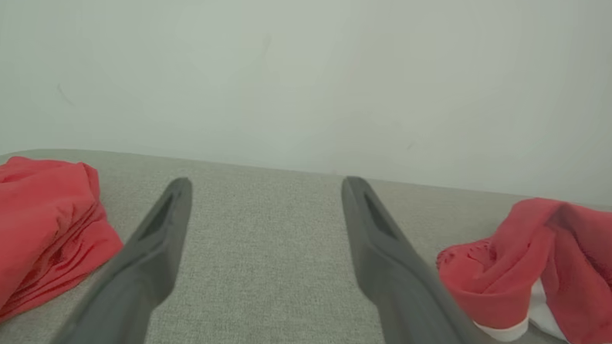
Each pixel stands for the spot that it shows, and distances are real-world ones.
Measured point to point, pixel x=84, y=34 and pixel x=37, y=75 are 10 cm apart.
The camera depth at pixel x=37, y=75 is 53 cm.
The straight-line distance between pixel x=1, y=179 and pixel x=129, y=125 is 29 cm.
